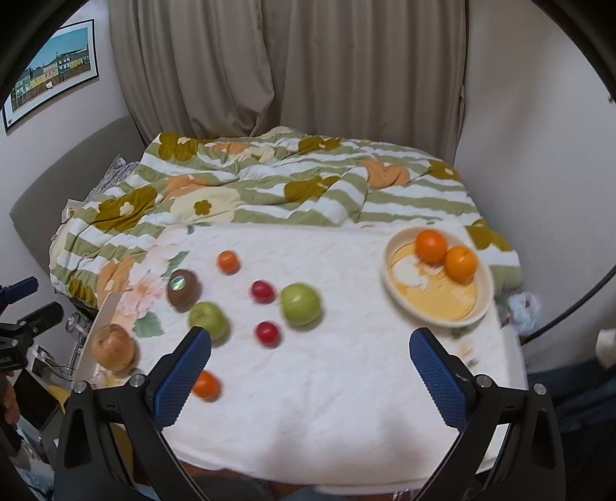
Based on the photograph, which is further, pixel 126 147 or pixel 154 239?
pixel 126 147

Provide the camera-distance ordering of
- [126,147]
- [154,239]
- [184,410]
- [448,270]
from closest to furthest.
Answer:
[184,410]
[448,270]
[154,239]
[126,147]

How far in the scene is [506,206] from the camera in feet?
2.37

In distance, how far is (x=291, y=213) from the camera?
76.0 centimetres

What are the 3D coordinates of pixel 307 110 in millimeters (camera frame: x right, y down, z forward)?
(-9, -926, 1215)

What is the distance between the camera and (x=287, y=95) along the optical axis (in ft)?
3.67

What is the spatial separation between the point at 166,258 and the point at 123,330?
18.0 centimetres

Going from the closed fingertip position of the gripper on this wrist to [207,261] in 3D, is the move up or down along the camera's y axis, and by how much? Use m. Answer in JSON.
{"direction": "up", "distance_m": 0.039}

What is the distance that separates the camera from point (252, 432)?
0.22m

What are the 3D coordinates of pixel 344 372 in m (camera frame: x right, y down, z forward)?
(0.045, 0.134, 0.266)

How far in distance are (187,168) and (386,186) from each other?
88.5 centimetres

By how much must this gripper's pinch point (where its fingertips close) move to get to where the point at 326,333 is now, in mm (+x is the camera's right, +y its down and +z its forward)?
(23, 56, 174)

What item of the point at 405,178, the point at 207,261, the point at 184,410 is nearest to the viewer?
the point at 184,410

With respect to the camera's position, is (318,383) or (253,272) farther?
(253,272)

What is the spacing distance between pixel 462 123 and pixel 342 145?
2.438 feet

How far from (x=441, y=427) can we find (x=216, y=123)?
1.61 m

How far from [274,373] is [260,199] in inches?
25.96

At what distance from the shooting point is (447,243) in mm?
348

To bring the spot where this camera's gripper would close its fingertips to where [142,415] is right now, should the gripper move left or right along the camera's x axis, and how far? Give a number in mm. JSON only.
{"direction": "left", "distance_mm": 50}

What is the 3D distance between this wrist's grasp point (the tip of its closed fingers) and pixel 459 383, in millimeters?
85

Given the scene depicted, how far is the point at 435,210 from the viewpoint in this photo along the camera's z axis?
29.83 inches

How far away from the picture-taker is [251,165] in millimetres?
927

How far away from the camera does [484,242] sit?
1.707 ft

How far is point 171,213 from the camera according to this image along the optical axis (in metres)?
0.76

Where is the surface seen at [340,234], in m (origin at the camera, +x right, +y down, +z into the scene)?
(0.058, -0.053, 0.428)

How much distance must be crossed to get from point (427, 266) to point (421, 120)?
1295 mm

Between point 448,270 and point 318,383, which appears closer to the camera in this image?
point 318,383
